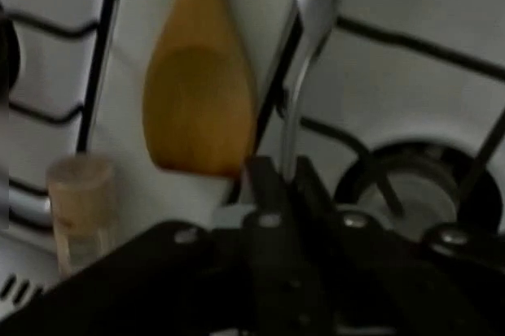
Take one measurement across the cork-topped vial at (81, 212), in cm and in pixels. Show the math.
Real size: about 4.3 cm
Edge pixels: (51, 217), (117, 208)
Size in the image = sqrt((117 - 51)^2 + (217 - 208)^2) = 67 px
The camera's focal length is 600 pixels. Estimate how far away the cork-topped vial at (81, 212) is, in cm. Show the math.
Depth = focal length * real size / size in the image = 600 * 4.3 / 67 = 38.5 cm
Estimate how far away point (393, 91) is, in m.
0.35
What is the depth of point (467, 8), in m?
0.32
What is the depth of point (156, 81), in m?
0.36
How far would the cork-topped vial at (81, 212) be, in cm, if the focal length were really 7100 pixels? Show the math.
Depth = focal length * real size / size in the image = 7100 * 4.3 / 67 = 455.7 cm
